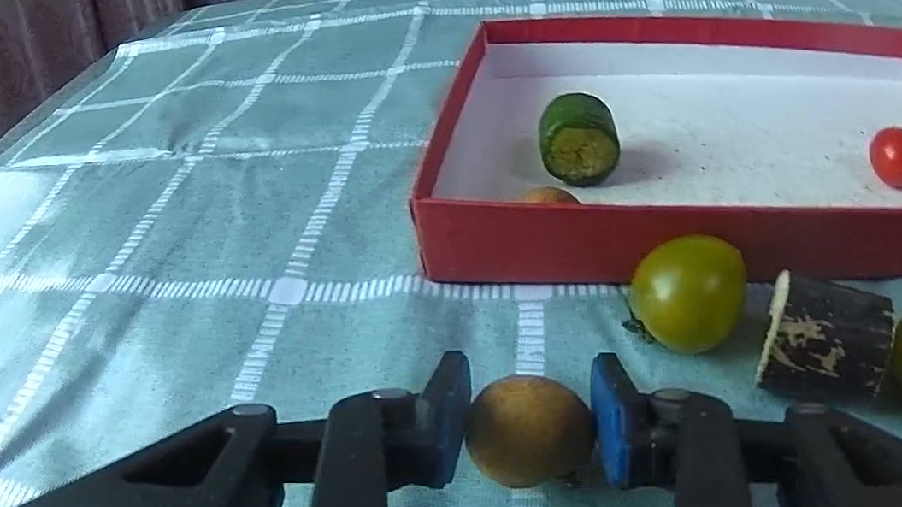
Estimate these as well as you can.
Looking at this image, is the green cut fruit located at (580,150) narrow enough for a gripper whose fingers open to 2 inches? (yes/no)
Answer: yes
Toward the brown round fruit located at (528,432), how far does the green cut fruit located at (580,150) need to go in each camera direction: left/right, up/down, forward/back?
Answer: 0.8 inches to the left / 2.8 inches down / 4.9 inches back
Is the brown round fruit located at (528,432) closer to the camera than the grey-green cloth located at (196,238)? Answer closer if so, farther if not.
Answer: closer
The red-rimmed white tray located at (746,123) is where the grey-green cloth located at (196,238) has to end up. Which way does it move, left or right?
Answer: right
